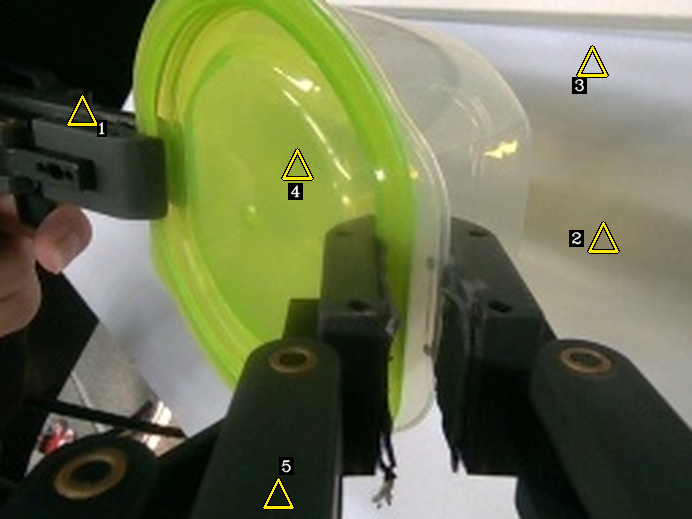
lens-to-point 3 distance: 22 cm
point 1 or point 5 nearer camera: point 5
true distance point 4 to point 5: 7 cm
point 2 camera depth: 20 cm
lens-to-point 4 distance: 12 cm
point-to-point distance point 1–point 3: 19 cm
